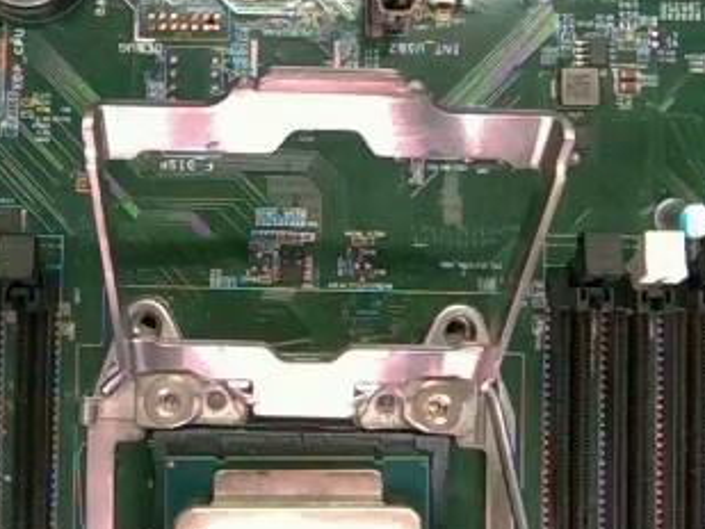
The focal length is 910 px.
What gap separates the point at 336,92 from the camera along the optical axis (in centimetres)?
10.9

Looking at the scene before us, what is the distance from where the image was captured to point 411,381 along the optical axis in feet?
0.527

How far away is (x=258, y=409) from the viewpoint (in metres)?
0.157

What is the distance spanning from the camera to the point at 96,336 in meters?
0.160

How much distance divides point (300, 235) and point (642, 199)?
0.203 ft

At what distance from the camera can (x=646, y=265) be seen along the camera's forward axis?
0.493 feet

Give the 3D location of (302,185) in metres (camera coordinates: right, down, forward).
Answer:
(-0.009, -0.014, 0.162)

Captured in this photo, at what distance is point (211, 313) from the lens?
16.2 cm

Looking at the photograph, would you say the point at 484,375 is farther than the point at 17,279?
Yes

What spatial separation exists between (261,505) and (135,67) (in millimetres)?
80

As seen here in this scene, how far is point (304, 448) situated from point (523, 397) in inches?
1.57

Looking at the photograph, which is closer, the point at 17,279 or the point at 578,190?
the point at 17,279

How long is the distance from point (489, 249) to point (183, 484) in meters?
0.067

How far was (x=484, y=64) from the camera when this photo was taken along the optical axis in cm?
16.5

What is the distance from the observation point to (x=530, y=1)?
0.543 ft

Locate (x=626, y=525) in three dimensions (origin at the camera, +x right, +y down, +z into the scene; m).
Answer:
(0.047, 0.045, 0.167)

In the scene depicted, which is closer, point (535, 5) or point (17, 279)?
point (17, 279)

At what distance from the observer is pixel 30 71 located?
15.7 cm

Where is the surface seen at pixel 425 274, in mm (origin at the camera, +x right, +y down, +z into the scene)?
(13, 2, 165)
